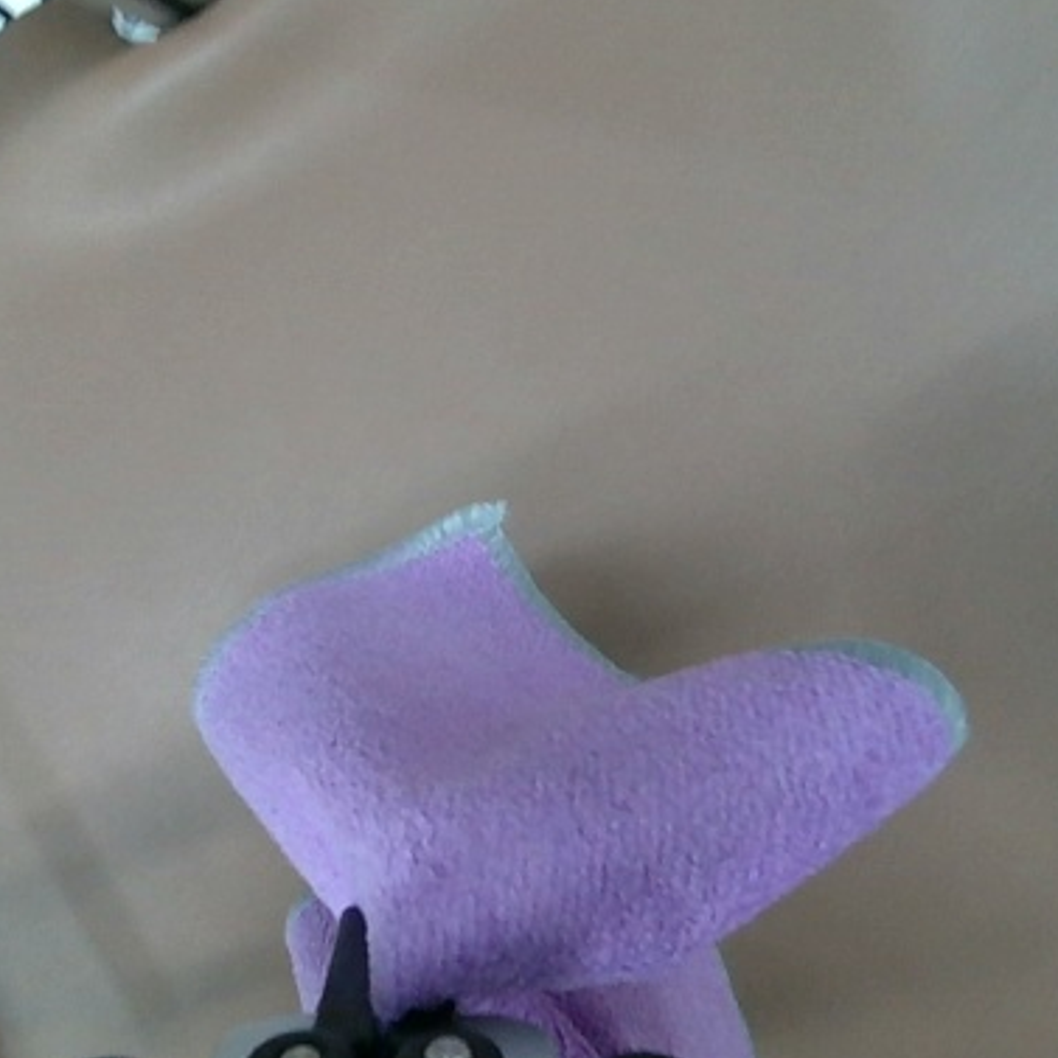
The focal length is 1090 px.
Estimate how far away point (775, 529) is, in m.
0.418
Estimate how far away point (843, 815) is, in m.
0.147
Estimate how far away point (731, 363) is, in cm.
41.4
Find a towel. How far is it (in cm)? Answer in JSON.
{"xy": [545, 826], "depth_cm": 14.2}
